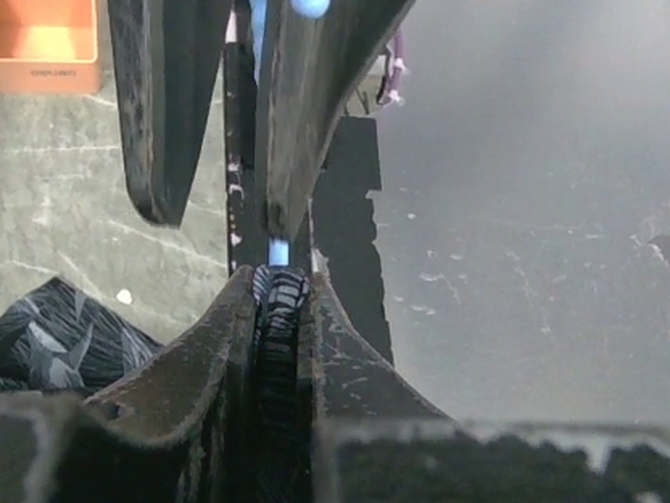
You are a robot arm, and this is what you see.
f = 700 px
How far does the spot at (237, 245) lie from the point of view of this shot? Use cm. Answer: Approx. 51.6 cm.
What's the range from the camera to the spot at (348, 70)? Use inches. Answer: Approx. 5.0 in.
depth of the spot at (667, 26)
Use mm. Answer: Approx. 703 mm.
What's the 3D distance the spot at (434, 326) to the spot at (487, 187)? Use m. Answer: Approx. 0.132 m.
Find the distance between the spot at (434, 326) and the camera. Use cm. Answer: Approx. 52.8 cm.
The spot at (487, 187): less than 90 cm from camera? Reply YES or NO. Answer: YES.
